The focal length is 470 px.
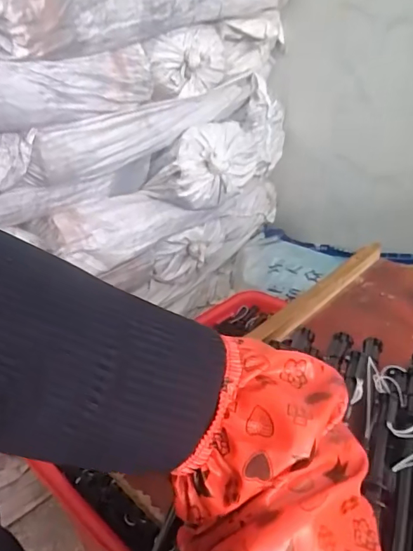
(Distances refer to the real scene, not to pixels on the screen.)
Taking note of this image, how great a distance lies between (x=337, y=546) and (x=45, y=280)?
0.618 feet

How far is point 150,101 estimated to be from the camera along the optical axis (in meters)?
1.092

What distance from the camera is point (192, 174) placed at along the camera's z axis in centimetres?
120.1

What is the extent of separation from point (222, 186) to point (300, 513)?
3.521 ft

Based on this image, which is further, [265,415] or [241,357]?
[241,357]

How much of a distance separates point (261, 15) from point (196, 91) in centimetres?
32.2

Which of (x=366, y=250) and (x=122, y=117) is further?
(x=122, y=117)

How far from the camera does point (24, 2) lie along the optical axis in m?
0.824

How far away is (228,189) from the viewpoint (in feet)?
4.279

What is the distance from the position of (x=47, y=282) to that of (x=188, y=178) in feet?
3.322

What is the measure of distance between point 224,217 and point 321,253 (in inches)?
15.12

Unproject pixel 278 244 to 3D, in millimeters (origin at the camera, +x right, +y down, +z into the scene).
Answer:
(258, -111, 1699)

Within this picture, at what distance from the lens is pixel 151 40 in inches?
41.29

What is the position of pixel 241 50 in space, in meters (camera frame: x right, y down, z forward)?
(0.096, -0.631, 1.321)

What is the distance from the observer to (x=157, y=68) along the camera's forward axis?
3.570 feet

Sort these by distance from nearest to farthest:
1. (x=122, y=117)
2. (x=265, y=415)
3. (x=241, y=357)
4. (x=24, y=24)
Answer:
(x=265, y=415)
(x=241, y=357)
(x=24, y=24)
(x=122, y=117)

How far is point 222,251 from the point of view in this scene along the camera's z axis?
5.085 feet

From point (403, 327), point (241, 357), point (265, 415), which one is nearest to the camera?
point (265, 415)

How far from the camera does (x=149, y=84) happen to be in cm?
107.0

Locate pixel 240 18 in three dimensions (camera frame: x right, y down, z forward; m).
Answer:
(0.091, -0.696, 1.275)

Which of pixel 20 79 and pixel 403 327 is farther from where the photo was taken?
pixel 20 79

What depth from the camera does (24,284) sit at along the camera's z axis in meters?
0.207

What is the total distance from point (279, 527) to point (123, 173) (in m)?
1.052
